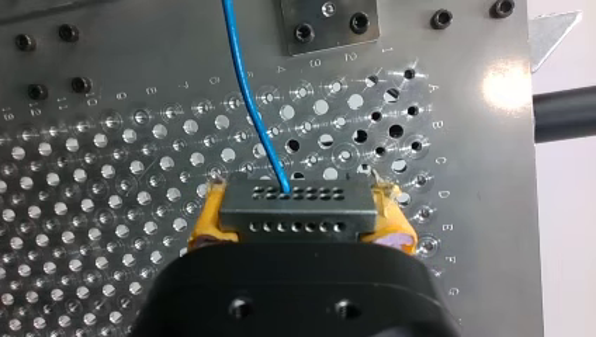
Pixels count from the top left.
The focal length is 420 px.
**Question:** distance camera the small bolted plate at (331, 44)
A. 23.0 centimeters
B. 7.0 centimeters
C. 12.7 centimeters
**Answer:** A

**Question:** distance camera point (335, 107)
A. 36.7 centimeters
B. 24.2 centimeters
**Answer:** B

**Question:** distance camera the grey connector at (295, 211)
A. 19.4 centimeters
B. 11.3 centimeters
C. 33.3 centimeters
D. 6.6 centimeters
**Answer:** B

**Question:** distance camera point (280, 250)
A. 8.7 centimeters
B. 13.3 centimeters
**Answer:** A

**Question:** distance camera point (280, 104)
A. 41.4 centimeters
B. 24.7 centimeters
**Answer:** B

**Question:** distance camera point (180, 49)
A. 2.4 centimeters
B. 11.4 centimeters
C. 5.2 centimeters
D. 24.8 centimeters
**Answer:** D

